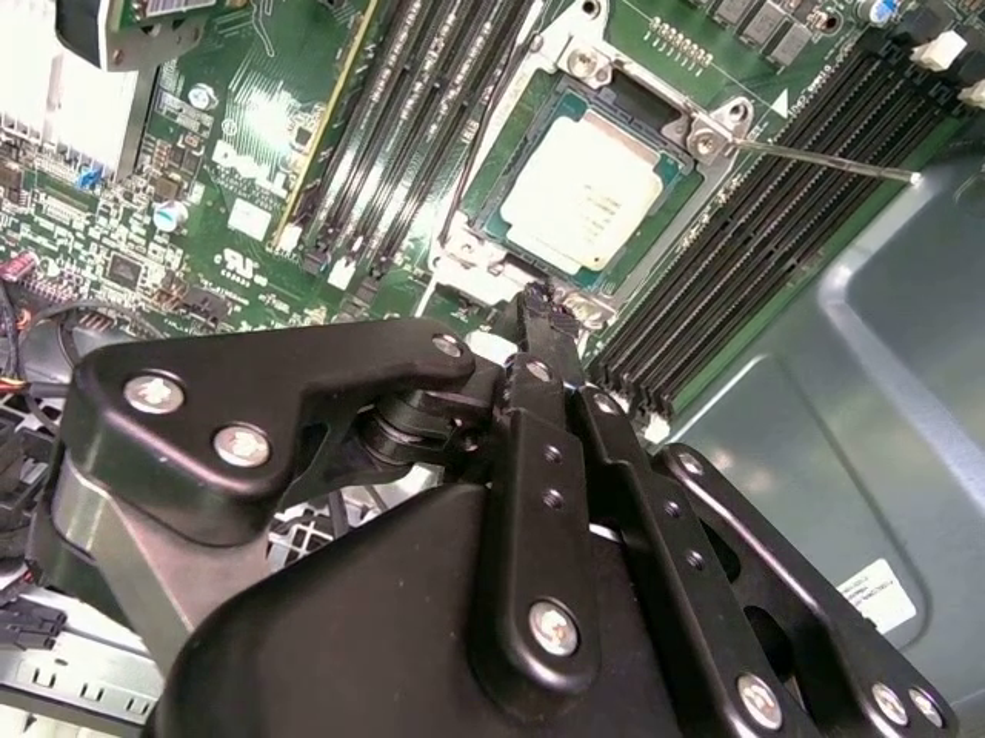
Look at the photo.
Question: the seated cpu how wide
Answer: About 1.7 inches

Question: Please report the distance between the lens and the seated cpu.
Answer: About 7.7 inches

